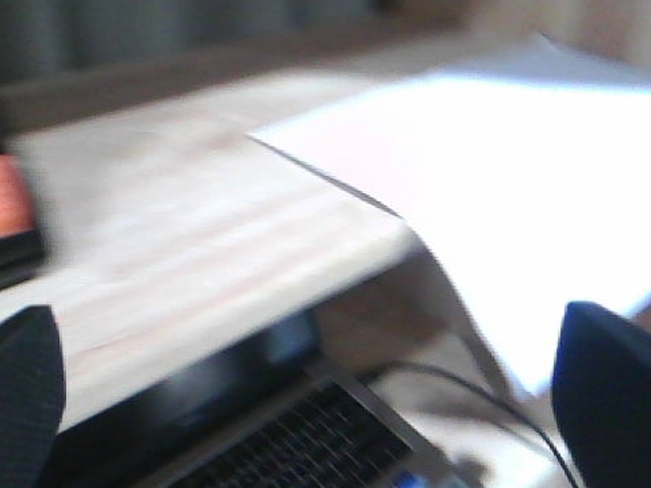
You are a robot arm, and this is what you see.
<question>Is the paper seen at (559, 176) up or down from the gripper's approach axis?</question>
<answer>Down</answer>
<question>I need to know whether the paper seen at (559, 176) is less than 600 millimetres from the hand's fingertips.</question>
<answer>Yes</answer>
